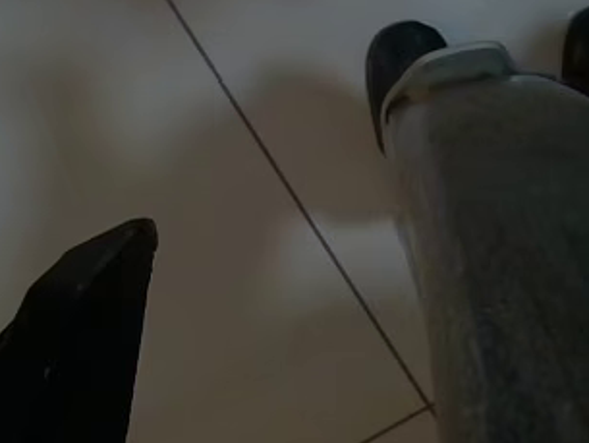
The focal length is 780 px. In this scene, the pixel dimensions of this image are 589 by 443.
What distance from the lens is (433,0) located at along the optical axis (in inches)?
22.46

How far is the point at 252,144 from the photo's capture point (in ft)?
1.999

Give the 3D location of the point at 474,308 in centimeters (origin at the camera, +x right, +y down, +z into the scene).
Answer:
(3.1, 1.5, 13.2)

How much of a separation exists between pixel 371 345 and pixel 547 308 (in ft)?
1.759

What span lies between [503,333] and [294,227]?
1.652 ft

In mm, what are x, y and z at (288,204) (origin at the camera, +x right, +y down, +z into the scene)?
(-4, -14, 622)

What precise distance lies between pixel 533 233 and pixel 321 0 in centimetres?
46.3

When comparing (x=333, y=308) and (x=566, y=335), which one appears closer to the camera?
(x=566, y=335)

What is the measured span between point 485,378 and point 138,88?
51.5 cm

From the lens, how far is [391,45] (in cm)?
56.7

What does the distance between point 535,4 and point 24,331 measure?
0.556 m

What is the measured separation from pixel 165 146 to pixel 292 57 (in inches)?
4.79

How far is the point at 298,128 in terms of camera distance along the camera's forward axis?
1.994 feet

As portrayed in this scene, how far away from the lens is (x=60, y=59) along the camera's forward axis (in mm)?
588

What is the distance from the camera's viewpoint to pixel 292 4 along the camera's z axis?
22.60 inches

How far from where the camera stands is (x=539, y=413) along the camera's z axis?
0.368 ft

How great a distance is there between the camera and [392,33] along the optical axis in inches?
22.51

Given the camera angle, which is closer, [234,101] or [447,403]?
[447,403]

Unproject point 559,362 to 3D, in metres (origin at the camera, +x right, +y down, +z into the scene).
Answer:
(0.040, 0.022, 0.117)

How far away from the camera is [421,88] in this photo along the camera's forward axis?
0.310 meters

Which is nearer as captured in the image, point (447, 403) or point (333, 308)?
point (447, 403)
